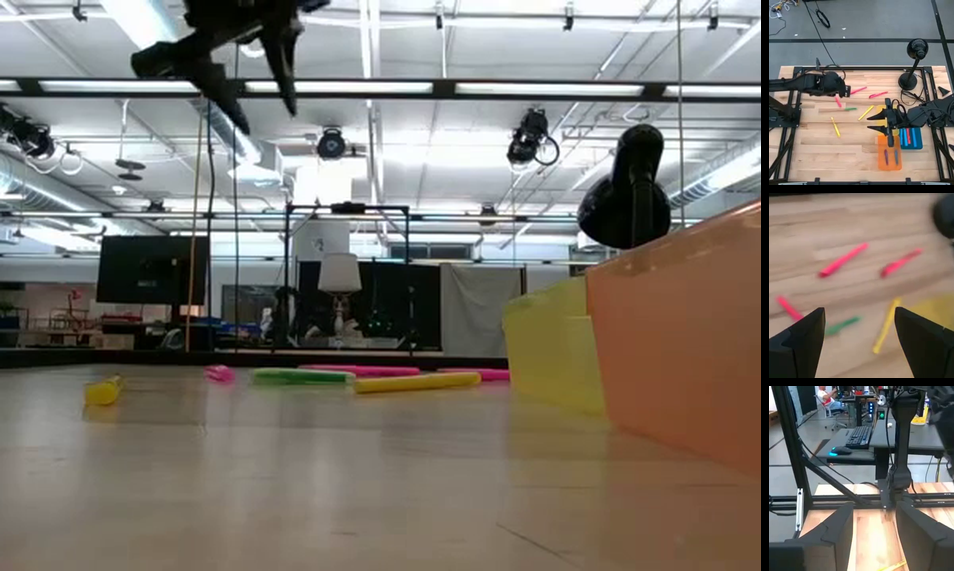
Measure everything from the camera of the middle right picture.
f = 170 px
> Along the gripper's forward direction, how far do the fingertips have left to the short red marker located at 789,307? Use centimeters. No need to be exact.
19 centimeters more.
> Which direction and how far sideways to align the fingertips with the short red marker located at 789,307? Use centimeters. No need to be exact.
For the short red marker located at 789,307: 12 centimeters left.
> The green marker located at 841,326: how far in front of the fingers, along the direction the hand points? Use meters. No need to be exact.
0.20 meters ahead.
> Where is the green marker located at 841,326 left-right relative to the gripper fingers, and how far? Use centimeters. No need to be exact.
I'd say 2 centimeters left.
